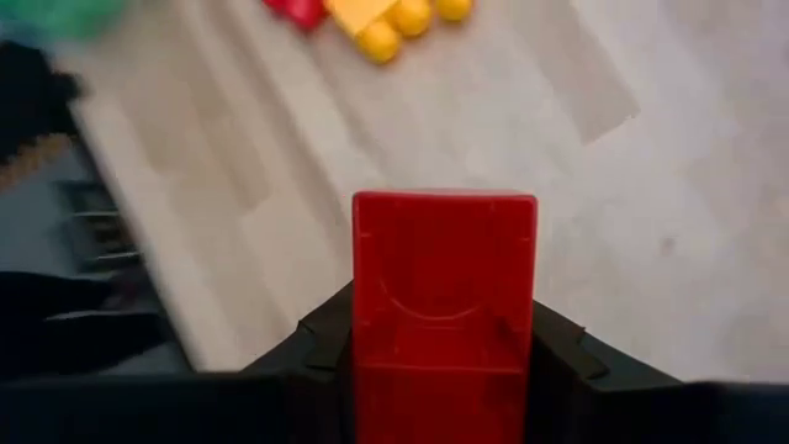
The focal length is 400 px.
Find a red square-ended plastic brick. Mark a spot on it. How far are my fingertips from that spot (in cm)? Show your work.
Where the fingertips would meet: at (436, 292), depth ≈ 10.9 cm
Red square-ended plastic brick: at (444, 296), depth ≈ 7.4 cm
Ahead = object depth - fingertip depth = 7.4 - 10.9 = -3.5 cm
Right of the fingertips ≈ -0.2 cm
Down from the fingertips ≈ -0.5 cm
Total distance = sqrt(ahead^2 + right^2 + down^2) = sqrt((-3.5)^2 + (-0.2)^2 + (-0.5)^2) = 3.5 cm
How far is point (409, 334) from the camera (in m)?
0.075
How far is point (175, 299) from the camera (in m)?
0.359
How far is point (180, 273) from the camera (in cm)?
35.9
